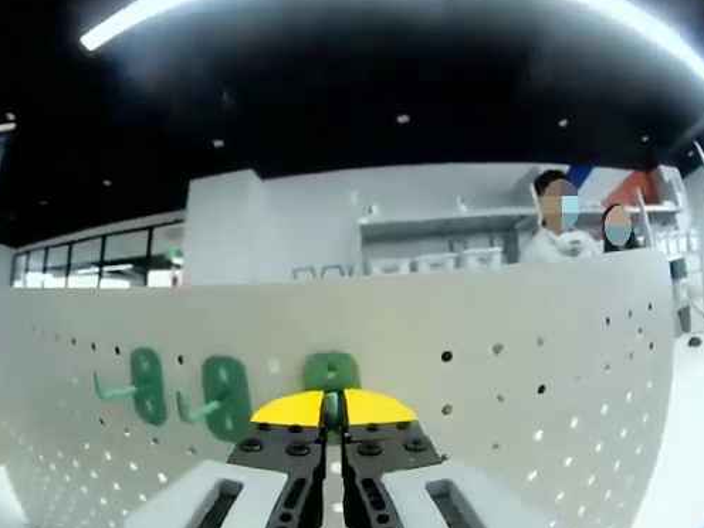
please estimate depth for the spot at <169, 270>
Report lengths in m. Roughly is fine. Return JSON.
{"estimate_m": 3.31}
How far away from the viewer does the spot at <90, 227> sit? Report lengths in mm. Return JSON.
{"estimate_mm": 3380}
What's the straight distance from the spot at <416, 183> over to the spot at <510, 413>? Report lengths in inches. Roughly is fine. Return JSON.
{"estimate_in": 114}
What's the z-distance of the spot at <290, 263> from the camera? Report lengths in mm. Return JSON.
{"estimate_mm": 2767}
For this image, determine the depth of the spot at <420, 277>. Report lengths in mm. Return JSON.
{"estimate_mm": 136}
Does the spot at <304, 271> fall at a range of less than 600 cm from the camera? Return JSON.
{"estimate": true}
